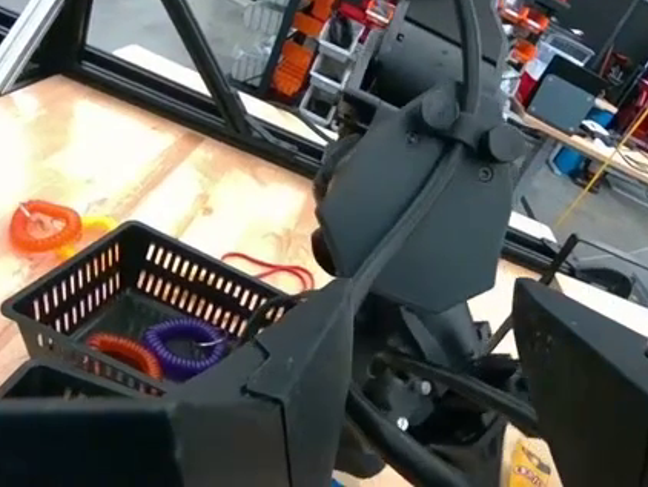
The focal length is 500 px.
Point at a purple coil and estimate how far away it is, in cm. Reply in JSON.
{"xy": [191, 331], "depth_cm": 35.4}
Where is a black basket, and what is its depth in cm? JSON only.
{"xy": [140, 280], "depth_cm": 36.4}
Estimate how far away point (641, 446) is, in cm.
6.1
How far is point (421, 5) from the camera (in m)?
0.226
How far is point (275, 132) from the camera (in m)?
0.674
